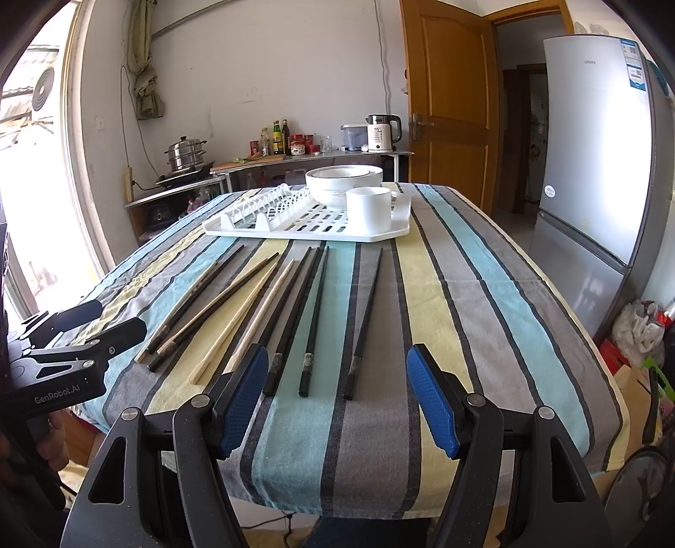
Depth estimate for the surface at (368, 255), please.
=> 34.7 centimetres
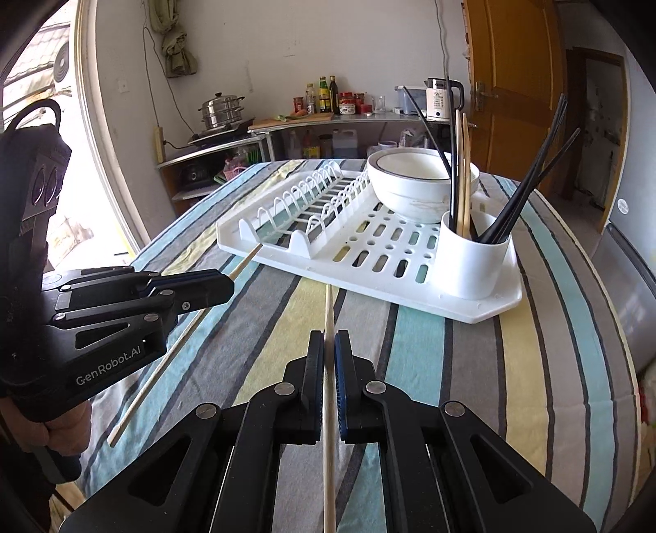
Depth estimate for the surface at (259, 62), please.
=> 117.6 centimetres
